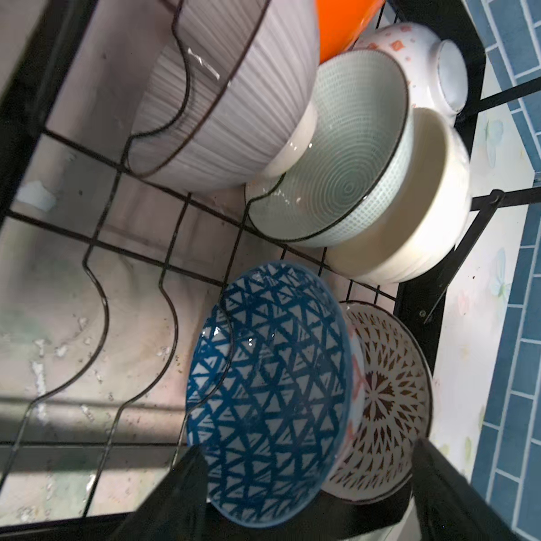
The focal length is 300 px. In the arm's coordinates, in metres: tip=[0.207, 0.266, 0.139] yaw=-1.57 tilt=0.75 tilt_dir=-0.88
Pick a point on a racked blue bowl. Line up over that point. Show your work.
Racked blue bowl: at (268, 374)
Spot straight below the gripper: (190, 365)
Error right in the image ≈ 0.032 m
Error up in the image ≈ 0.000 m
Image right, in the arm's axes = (cos(yaw), sin(yaw)) = (cos(-1.57), sin(-1.57)) = (0.001, -1.000)
Image up, in the arm's axes = (-sin(yaw), cos(yaw)) = (1.000, 0.001)
Move = error right × image right + error up × image up = 0.032 × (0.001, -1.000) + 0.000 × (1.000, 0.001) = (0.000, -0.032) m
New position = tip + move = (0.207, 0.266) + (0.000, -0.032) = (0.207, 0.234) m
Distance to move = √(0.000² + (-0.032)²) = 0.032 m
Lined up before moving (within 0.02 m)? 0.032 ≥ 0.02, so no
